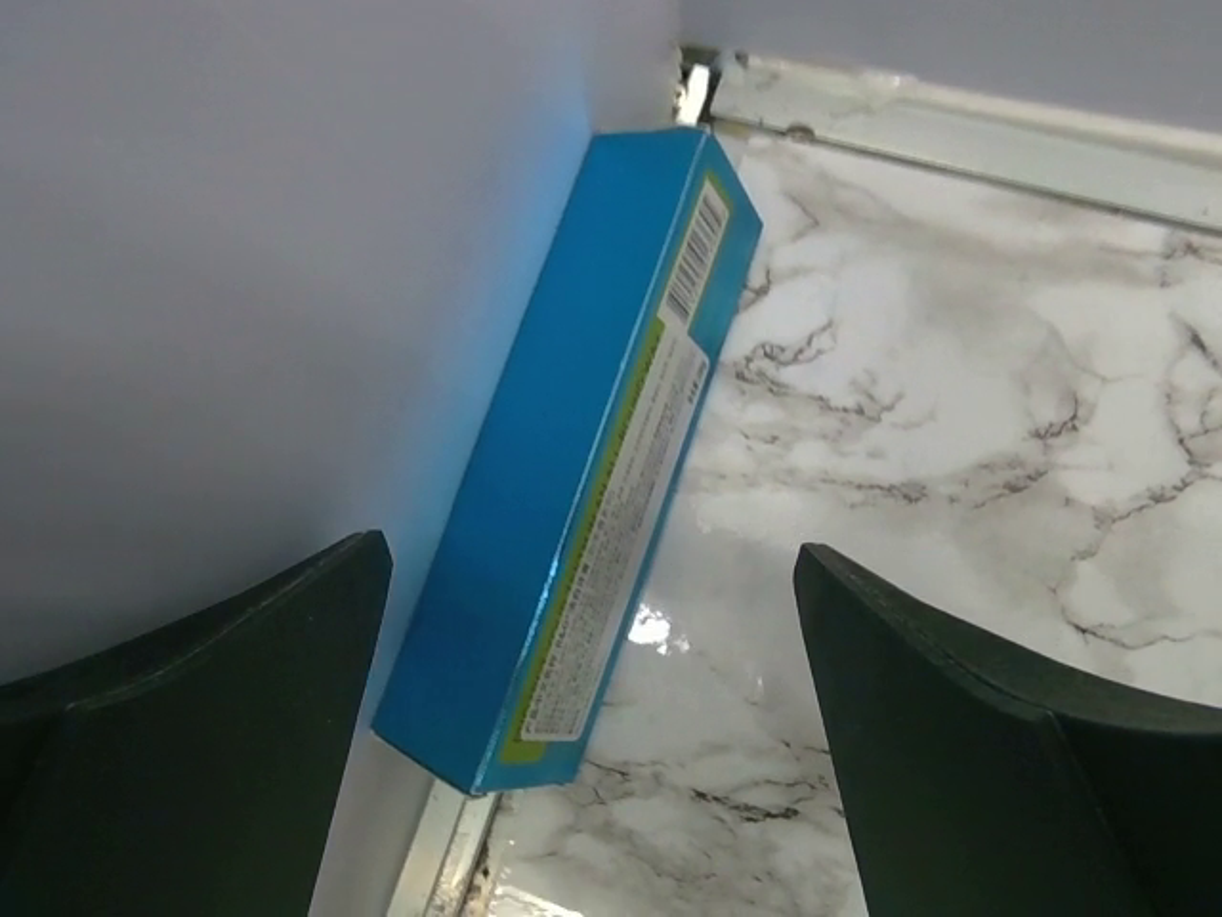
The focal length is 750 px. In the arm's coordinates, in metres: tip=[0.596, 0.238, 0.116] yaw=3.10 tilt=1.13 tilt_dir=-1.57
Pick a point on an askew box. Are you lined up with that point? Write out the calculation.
Askew box: pixel (506, 658)
Going straight down, the gripper lands at: (618, 592)
Gap right in the image ≈ -0.025 m
Gap up in the image ≈ -0.018 m
Image right, in the arm's axes = (cos(yaw), sin(yaw)) = (cos(3.10), sin(3.10)) = (-0.999, 0.042)
Image up, in the arm's axes = (-sin(yaw), cos(yaw)) = (-0.042, -0.999)
Move = gap right × image right + gap up × image up = -0.025 × (-0.999, 0.042) + (-0.018) × (-0.042, -0.999) = (0.026, 0.017) m
New position = tip + move = (0.596, 0.238) + (0.026, 0.017) = (0.622, 0.255) m
Length of the move = √(0.026² + 0.017²) = 0.031 m
Lined up (within 0.02 m)? 0.031 ≥ 0.02, so no
